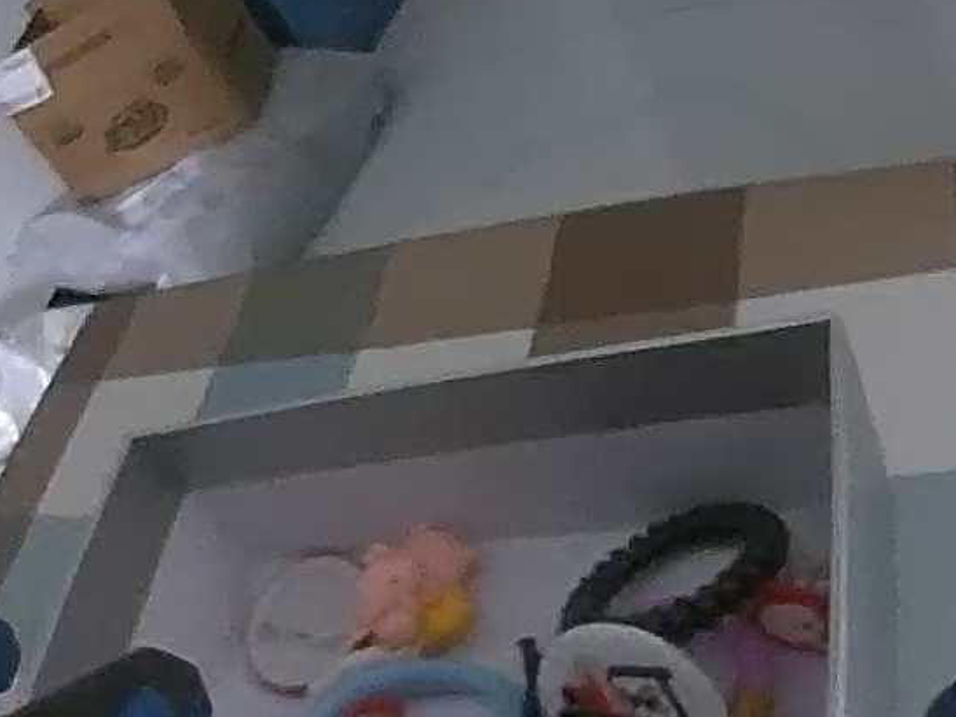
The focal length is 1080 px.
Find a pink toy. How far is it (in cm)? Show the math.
Position in the image: (421, 580)
Opposite edges: (410, 651), (425, 526)
Size in the image = √((425 - 410)² + (651 - 526)²) = 126 px
Actual size ≈ 3.1 cm
Depth = focal length · actual size / size in the image = 1080 · 3.1 / 126 = 26.6 cm
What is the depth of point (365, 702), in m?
0.244
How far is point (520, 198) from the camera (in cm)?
108.7
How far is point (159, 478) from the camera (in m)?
0.269
